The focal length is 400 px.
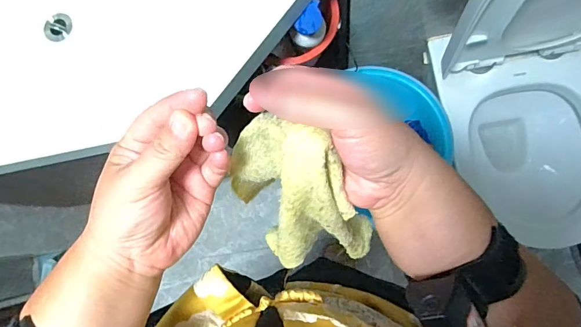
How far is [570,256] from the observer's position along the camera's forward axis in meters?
1.188

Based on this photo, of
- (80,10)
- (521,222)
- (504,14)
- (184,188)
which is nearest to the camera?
(184,188)

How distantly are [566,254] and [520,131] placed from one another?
1.438ft

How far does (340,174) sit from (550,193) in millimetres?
927

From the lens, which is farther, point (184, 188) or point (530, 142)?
point (530, 142)

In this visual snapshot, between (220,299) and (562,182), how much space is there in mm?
943

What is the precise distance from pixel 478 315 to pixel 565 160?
2.944ft

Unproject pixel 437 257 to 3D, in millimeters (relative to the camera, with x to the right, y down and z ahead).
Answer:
(97, 62, 263)

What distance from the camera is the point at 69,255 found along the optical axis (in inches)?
10.26

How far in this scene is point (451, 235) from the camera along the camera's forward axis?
256 millimetres

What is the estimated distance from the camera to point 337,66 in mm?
1037

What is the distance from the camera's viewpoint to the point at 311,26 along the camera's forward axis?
0.615 meters

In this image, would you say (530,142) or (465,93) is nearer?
(465,93)

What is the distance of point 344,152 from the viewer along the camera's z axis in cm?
24.8

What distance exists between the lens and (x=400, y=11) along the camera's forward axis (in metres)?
0.815

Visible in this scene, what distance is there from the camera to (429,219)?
0.260 meters

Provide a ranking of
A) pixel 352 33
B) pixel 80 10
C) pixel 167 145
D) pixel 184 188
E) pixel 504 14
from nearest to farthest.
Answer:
pixel 167 145, pixel 184 188, pixel 504 14, pixel 80 10, pixel 352 33

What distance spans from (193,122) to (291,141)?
0.060m

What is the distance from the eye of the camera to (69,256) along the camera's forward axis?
10.26 inches

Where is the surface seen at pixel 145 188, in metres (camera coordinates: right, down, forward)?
(-0.088, 0.015, 0.242)

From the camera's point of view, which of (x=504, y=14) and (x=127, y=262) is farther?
(x=504, y=14)

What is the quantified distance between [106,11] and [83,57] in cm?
11.0

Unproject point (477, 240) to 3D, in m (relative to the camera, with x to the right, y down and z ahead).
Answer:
(0.121, 0.050, 0.257)
